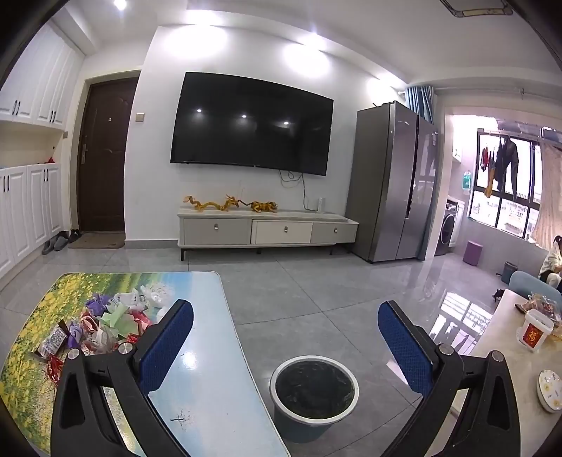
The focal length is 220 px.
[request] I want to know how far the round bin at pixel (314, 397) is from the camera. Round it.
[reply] 2 ft
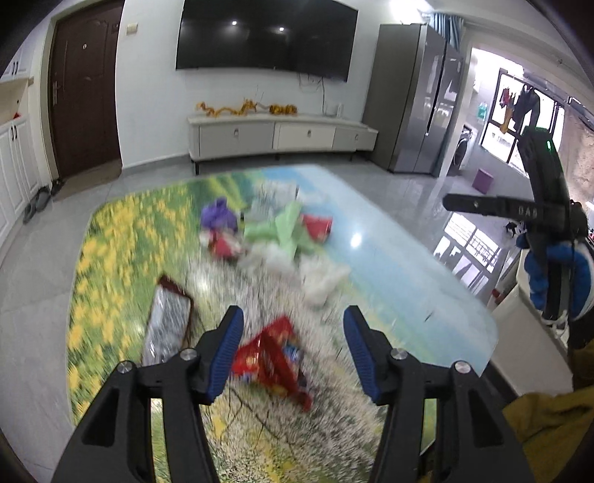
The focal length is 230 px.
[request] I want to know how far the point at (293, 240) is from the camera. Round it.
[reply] 1 ft
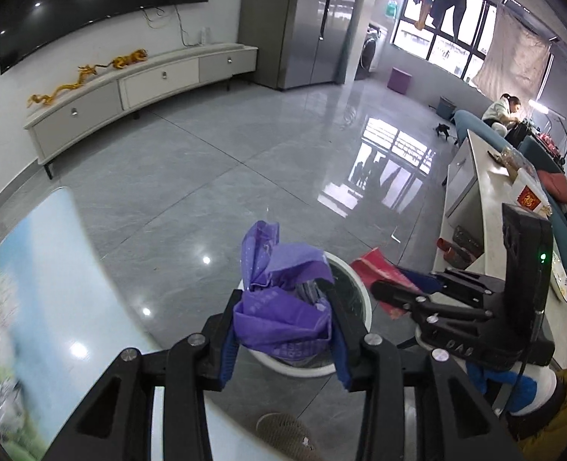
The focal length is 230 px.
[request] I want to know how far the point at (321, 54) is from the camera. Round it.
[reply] 6 ft
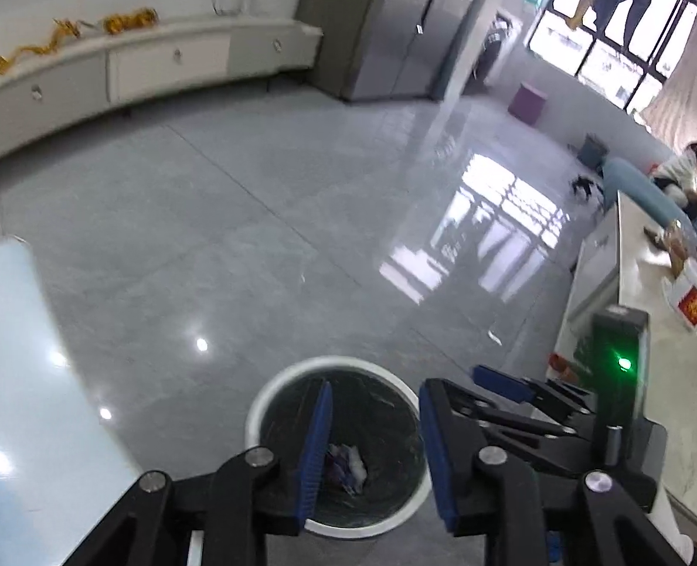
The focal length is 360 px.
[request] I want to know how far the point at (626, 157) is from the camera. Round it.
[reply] 8 ft
